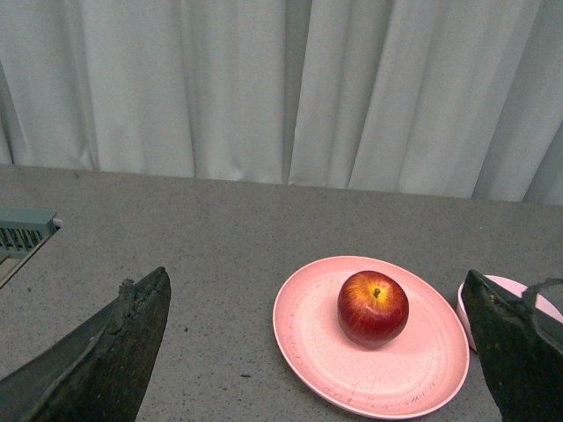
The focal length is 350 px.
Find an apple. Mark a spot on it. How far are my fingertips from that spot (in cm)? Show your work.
Where the fingertips would meet: pixel (316, 280), depth ≈ 10.2 cm
Apple: pixel (372, 303), depth ≈ 37.7 cm
Forward = object depth − fingertip depth = 37.7 − 10.2 = 27.5 cm
Right of the fingertips ≈ 8.8 cm
Down from the fingertips ≈ 7.6 cm
Straight-line distance = √(forward² + right² + down²) = √(27.5² + 8.8² + 7.6²) = 29.9 cm
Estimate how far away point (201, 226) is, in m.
0.603
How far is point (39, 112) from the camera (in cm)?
68.5
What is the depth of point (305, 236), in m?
0.596
